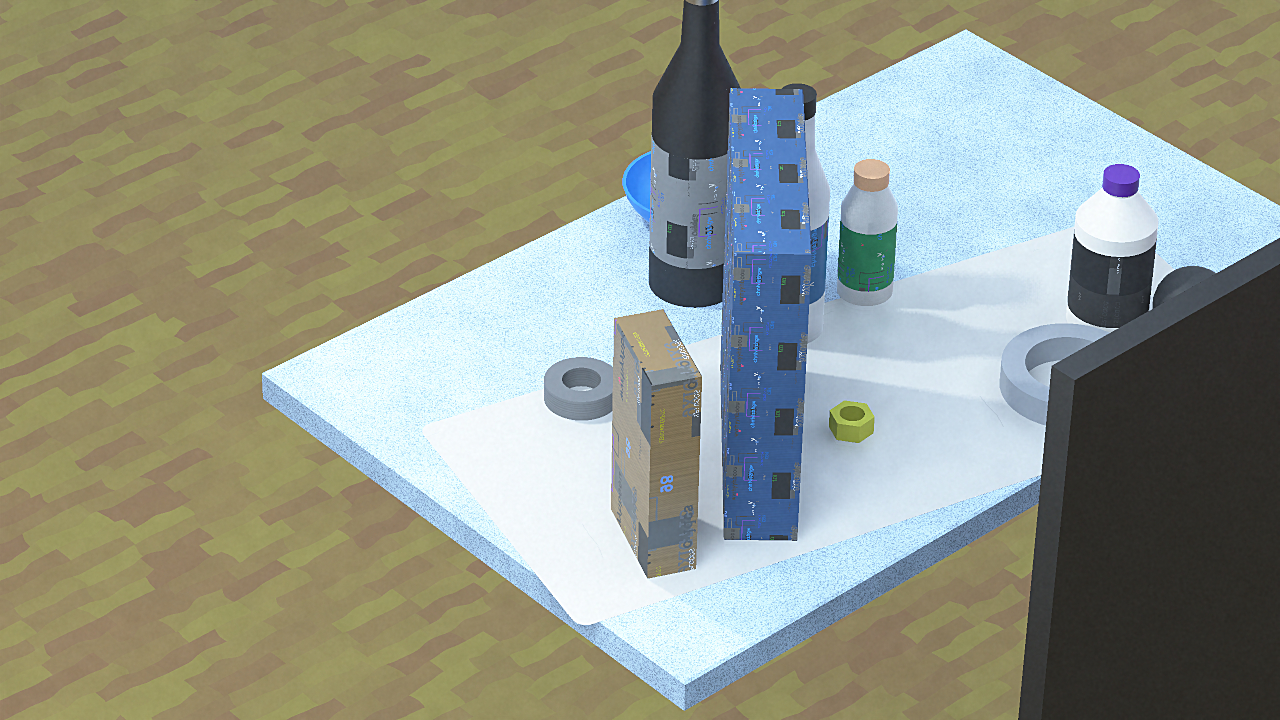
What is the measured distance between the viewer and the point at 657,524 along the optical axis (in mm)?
3148

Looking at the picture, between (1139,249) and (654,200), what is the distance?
1.327ft

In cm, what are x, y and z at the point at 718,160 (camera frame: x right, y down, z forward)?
(6.5, -16.4, 338.6)

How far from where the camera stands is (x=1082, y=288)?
3421mm

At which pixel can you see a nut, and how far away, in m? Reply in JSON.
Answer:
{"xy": [851, 421], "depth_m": 3.316}

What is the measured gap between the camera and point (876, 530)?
3.231 metres

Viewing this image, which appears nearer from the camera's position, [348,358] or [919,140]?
[348,358]

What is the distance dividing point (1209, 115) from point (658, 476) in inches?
90.21

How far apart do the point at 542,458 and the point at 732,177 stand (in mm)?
310

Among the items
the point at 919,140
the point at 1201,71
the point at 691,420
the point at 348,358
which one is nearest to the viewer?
the point at 691,420

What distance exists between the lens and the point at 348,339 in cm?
342.5

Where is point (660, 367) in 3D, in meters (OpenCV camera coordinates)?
(0.015, 0.006, 3.084)

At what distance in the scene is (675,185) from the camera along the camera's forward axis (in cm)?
340.1

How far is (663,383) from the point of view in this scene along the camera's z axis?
3.069 metres

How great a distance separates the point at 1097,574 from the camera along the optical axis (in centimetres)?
270.4

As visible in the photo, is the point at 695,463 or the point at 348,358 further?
the point at 348,358

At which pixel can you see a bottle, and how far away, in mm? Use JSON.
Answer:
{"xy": [1112, 253], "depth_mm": 3386}

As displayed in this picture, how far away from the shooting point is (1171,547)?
2.755m

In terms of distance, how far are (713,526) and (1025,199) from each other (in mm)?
544
